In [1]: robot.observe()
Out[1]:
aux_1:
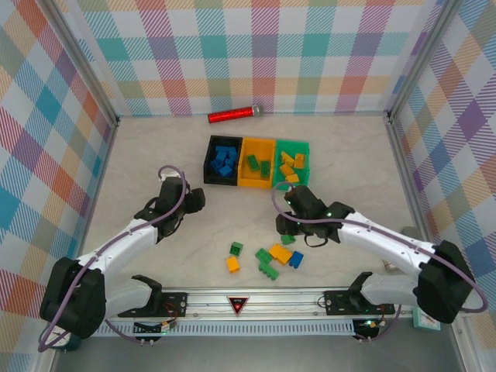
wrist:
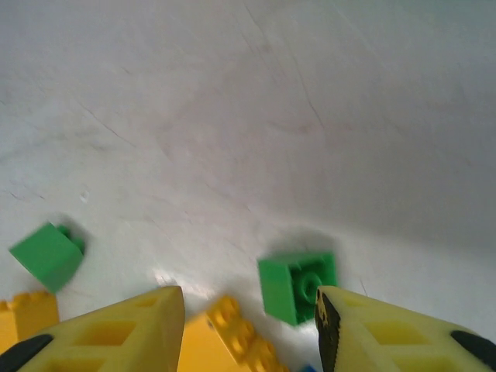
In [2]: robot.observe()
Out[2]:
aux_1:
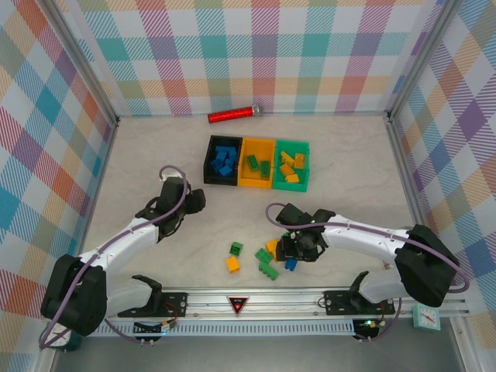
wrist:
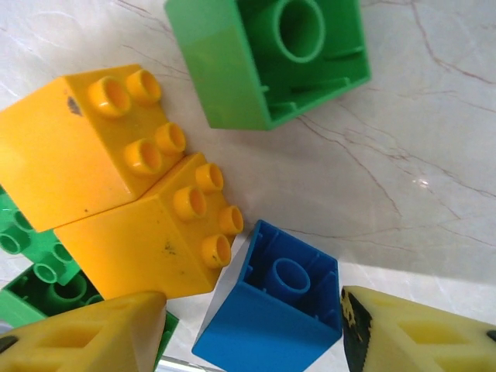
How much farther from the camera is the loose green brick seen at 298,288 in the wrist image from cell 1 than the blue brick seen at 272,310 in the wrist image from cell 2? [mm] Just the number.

73

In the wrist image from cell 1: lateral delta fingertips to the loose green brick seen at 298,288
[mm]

26 right

